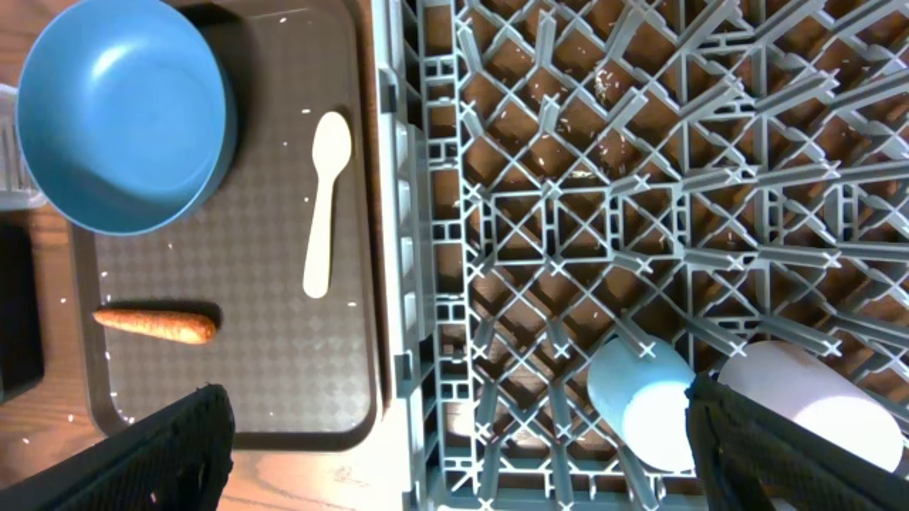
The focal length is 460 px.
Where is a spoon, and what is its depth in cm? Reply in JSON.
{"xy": [333, 132], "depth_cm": 39.4}
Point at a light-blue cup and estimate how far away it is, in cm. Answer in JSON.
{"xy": [635, 385], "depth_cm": 28.6}
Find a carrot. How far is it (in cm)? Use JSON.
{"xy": [181, 327], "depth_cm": 41.3}
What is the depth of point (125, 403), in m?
0.452
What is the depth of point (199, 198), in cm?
38.5
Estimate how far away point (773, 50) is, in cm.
33.1
